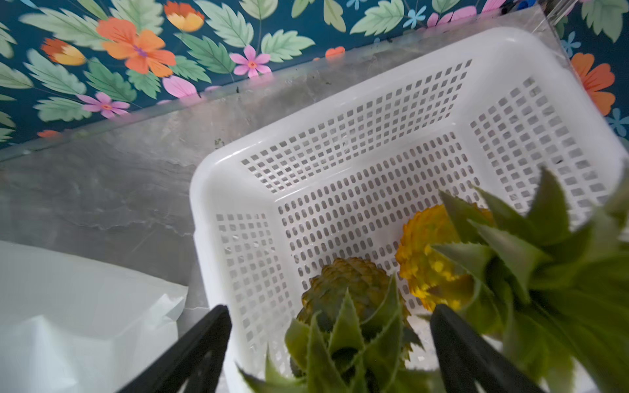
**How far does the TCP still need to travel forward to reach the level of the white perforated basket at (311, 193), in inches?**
8.0 inches

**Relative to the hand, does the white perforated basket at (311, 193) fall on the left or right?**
Left

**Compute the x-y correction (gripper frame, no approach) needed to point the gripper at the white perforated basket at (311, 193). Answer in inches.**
0.8 inches left / 1.8 inches down

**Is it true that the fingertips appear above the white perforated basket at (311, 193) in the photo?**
No

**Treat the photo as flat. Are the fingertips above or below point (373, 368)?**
Above

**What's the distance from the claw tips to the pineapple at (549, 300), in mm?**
98 millimetres

